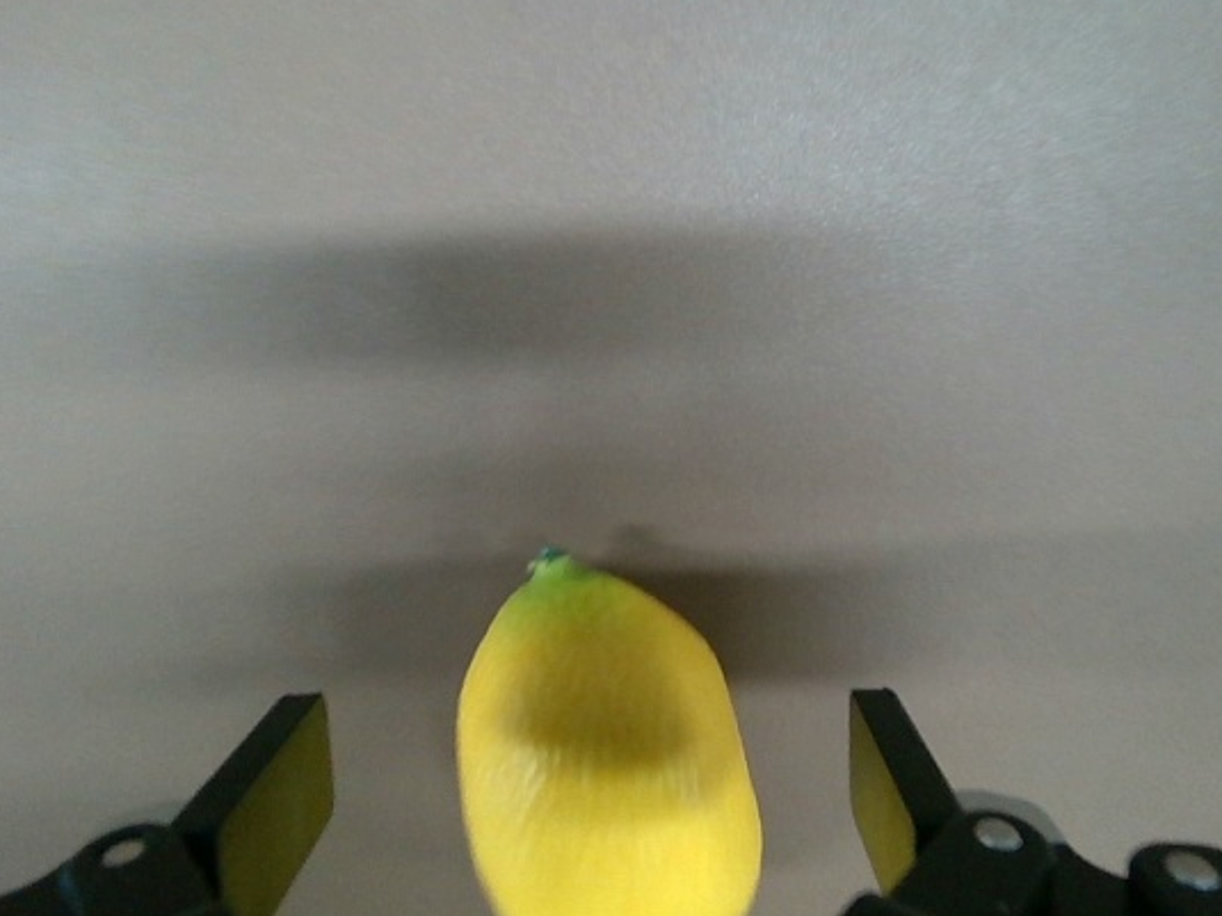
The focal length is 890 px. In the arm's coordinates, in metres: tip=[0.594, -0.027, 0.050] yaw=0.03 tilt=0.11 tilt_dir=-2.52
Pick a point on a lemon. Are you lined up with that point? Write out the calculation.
Lemon: at (611, 812)
Going straight down, the gripper lands at: (595, 688)
Gap right in the image ≈ 0.003 m
Gap up in the image ≈ -0.017 m
Image right, in the arm's axes = (cos(yaw), sin(yaw)) = (cos(0.03), sin(0.03)) = (1.000, 0.030)
Image up, in the arm's axes = (-sin(yaw), cos(yaw)) = (-0.030, 1.000)
Move = gap right * image right + gap up * image up = 0.003 * (1.000, 0.030) + (-0.017) * (-0.030, 1.000) = (0.004, -0.017) m
New position = tip + move = (0.594, -0.027) + (0.004, -0.017) = (0.598, -0.044) m
Distance to move = sqrt(0.004^2 + (-0.017)^2) = 0.017 m
Lined up (within 0.02 m)? 0.017 < 0.02, so yes
